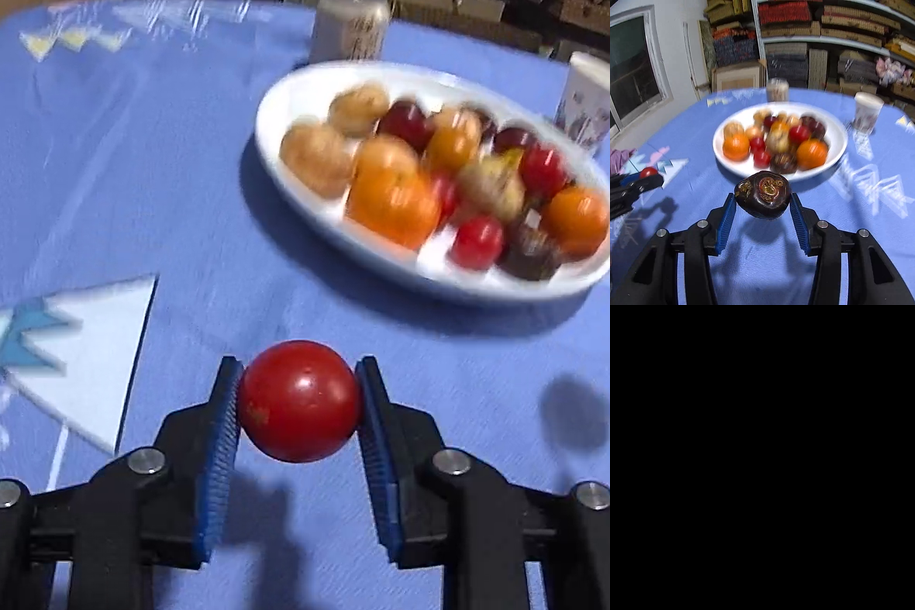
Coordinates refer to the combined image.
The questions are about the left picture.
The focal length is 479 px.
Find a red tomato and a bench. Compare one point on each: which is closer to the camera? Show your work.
Red tomato: at (299, 402), depth ≈ 10.2 cm
Bench: at (118, 131), depth ≈ 32.2 cm
Depths: 10.2 < 32.2
Answer: red tomato
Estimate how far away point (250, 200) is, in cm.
28.4
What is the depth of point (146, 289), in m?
0.228
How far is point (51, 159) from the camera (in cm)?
29.1
